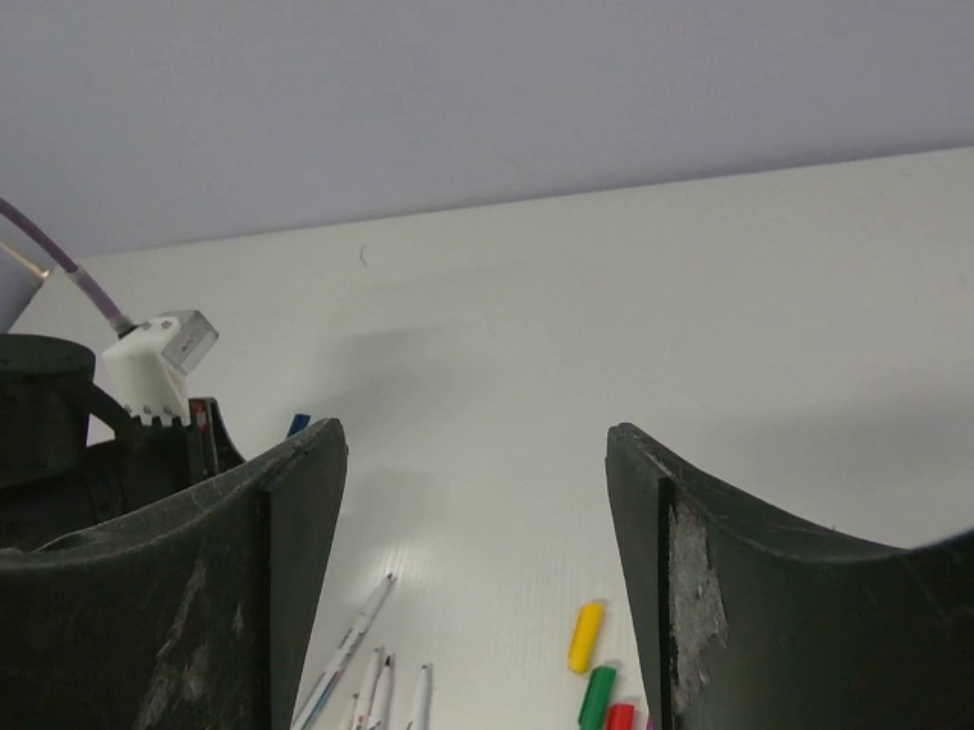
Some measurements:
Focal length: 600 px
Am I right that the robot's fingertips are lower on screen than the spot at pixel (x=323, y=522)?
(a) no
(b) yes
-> (a) no
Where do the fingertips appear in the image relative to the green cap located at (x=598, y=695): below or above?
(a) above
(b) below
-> (a) above
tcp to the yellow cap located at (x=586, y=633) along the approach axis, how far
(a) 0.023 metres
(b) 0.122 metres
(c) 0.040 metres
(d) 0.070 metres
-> (a) 0.023 metres
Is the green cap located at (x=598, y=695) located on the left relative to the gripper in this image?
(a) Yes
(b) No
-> (b) No
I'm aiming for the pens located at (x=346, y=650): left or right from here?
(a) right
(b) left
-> (b) left
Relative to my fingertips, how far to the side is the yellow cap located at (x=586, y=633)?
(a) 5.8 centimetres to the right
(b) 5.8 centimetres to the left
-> (a) 5.8 centimetres to the right
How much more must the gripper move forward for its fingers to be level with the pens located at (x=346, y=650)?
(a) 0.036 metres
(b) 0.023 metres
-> (b) 0.023 metres
